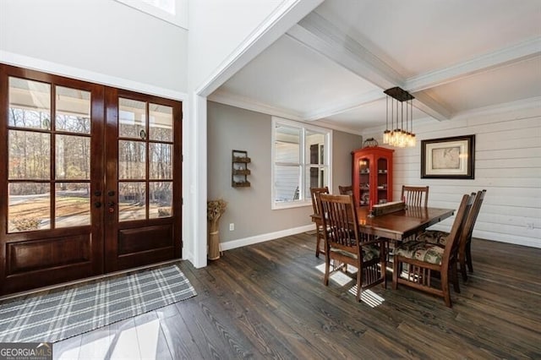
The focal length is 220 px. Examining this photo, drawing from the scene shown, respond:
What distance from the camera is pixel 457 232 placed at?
2.08 metres

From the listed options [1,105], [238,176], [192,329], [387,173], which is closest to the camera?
[192,329]

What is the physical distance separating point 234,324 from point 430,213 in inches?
107

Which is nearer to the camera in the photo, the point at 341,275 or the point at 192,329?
the point at 192,329

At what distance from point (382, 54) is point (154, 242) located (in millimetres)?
3578

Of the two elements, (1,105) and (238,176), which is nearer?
(1,105)

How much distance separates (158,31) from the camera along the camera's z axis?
2.85 metres

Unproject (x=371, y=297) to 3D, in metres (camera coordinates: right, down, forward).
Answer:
(1.01, 1.18, 2.20)

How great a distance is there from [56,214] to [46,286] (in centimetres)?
76

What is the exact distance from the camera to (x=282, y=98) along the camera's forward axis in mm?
3713

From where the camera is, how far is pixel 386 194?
17.3ft

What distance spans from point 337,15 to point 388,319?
262 centimetres

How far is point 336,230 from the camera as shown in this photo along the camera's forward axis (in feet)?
7.62

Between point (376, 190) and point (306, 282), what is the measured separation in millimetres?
3387

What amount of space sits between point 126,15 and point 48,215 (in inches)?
96.6

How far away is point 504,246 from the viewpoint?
3.72 meters

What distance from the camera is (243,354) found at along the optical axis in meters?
1.50

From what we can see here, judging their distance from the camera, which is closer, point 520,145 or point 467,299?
point 467,299

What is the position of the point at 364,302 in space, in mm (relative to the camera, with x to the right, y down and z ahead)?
(905, 1181, 2100)

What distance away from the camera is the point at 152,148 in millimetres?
2873

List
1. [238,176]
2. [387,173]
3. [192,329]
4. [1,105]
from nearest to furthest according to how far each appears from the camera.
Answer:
1. [192,329]
2. [1,105]
3. [238,176]
4. [387,173]

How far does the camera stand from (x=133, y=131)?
2.76 meters

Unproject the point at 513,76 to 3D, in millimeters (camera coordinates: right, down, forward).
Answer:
(3203, -1365, 2883)
